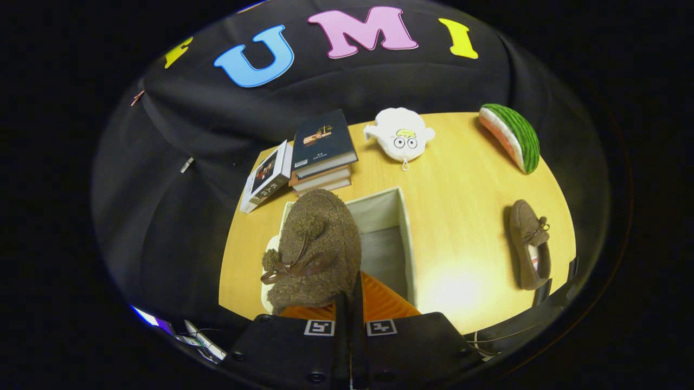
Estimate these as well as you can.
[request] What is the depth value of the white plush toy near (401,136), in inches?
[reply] 16 in.
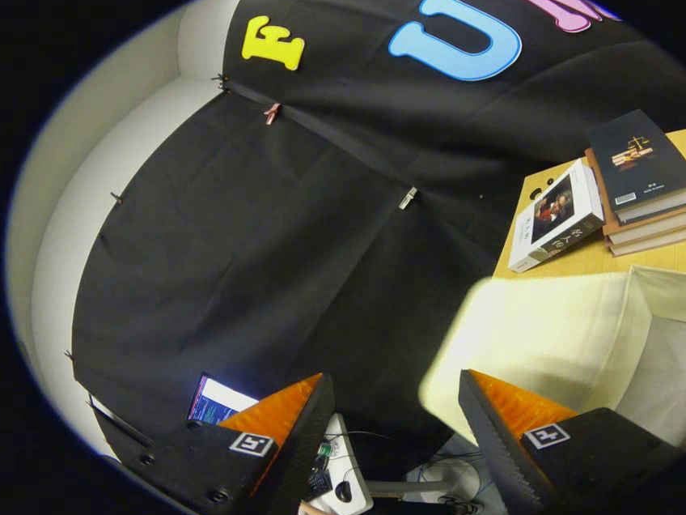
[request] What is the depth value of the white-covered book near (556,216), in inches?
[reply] 15 in.
